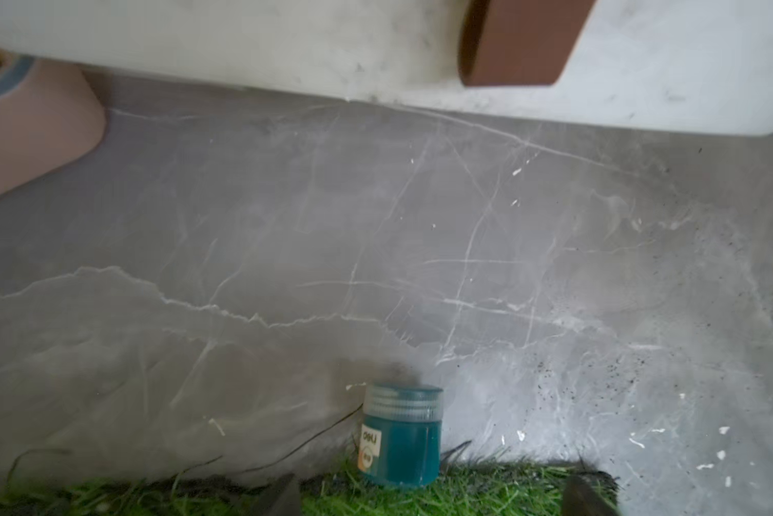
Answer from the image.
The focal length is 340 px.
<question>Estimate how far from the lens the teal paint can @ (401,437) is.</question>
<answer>In this image, the depth of the teal paint can @ (401,437) is roughly 13.1 cm.</answer>
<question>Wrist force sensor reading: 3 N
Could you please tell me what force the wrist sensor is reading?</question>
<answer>The wrist force sensor is reading 3 N.</answer>
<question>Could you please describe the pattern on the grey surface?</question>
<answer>White, marble-like veins</answer>
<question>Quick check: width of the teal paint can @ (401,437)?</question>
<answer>Edge to edge, the teal paint can @ (401,437) spans 3.2 cm.</answer>
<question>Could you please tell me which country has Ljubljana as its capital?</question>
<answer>Ljubljana is the capital of Slovenia.</answer>
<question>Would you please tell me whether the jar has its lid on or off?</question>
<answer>Lid on</answer>
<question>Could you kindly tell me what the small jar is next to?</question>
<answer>The jar is next to a strip of green grass-like material.</answer>
